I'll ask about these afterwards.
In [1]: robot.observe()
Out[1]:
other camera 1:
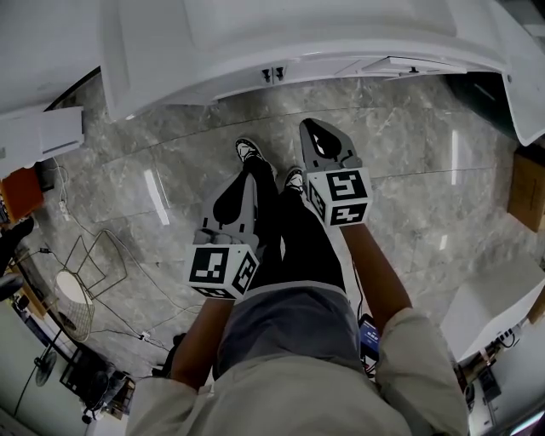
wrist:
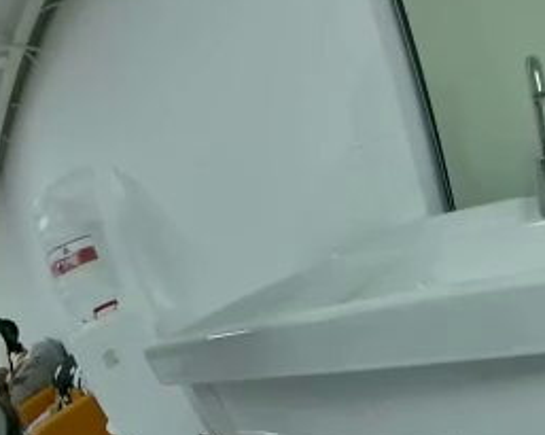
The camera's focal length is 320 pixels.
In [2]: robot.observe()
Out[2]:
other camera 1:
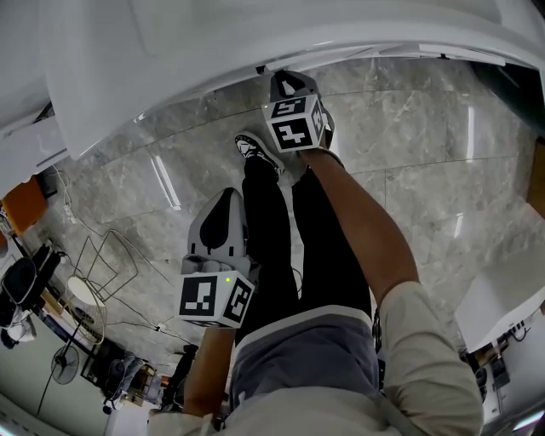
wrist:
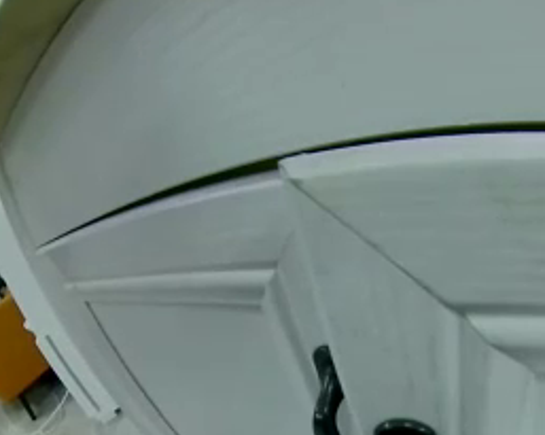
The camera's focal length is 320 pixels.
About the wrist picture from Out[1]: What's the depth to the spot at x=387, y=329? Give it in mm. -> 186 millimeters.
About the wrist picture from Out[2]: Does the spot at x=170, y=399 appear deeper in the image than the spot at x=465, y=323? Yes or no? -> Yes.
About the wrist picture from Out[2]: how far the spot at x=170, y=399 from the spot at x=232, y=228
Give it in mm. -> 194 millimeters.
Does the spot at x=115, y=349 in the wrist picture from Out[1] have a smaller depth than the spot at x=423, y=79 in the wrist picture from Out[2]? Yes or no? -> No.
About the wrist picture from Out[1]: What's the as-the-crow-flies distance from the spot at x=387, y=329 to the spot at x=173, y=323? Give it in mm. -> 1345 millimeters.
